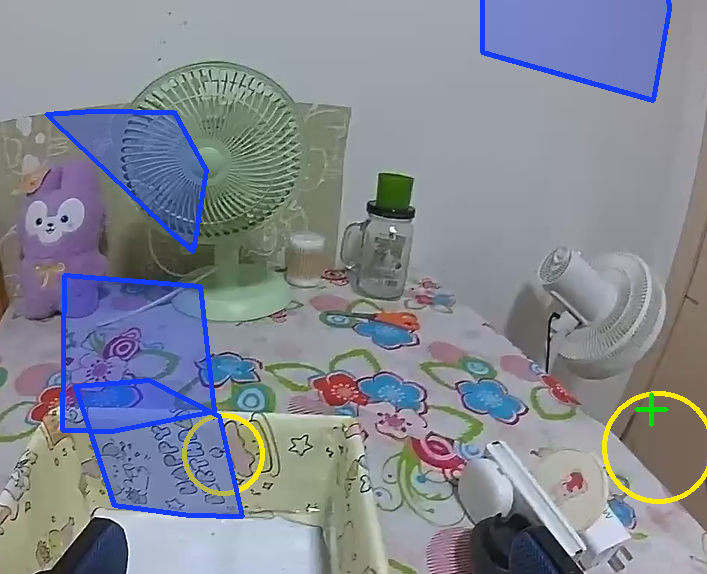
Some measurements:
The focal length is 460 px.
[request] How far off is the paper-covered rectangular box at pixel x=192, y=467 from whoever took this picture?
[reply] 25.7 cm.
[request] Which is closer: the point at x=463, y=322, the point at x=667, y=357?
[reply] The point at x=463, y=322.
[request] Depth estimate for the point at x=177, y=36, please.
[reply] 57.0 cm.
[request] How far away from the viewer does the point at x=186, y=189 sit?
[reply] 46.9 cm.
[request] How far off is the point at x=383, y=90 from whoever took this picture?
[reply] 72.0 cm.
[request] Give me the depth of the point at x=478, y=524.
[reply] 27.8 cm.
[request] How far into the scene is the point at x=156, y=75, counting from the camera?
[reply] 58.3 cm.
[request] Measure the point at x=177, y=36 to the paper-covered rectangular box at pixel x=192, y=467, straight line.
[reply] 60.0 cm.
